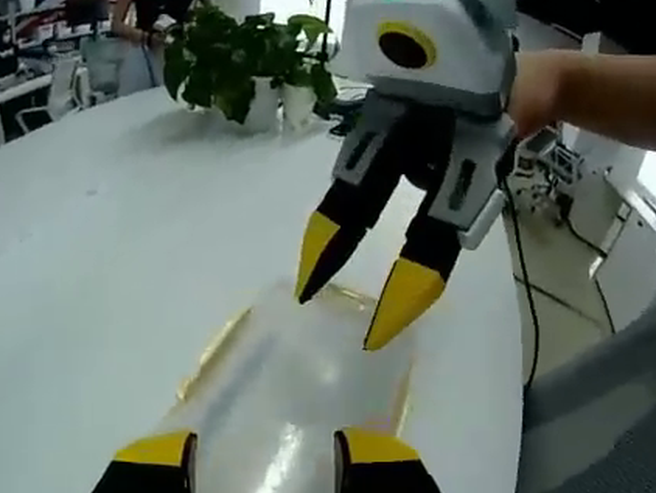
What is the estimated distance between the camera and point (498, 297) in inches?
14.80

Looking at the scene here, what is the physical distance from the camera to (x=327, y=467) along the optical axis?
0.187m

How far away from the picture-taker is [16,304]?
0.218 m

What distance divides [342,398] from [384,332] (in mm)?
115

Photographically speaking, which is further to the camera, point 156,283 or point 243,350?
point 156,283

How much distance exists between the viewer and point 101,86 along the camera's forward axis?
1.548 meters

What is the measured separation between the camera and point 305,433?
20.5 centimetres

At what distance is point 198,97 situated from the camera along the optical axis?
629 mm

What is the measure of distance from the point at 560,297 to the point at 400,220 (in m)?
2.148

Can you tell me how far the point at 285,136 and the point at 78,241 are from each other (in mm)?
474

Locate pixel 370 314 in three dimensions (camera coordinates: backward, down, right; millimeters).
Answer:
(-311, 65, 42)

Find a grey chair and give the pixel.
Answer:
[610, 439]

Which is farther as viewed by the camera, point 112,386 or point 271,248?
point 271,248

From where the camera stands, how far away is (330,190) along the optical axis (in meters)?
0.186

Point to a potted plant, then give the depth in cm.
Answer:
[246, 50], 51.9 cm

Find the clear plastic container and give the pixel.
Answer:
(289, 422)

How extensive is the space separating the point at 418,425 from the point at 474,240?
0.163 meters

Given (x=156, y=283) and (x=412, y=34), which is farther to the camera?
(x=156, y=283)

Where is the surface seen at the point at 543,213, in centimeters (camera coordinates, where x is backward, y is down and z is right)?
(-306.6, -41.5, 239.5)

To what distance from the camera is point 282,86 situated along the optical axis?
2.043 feet
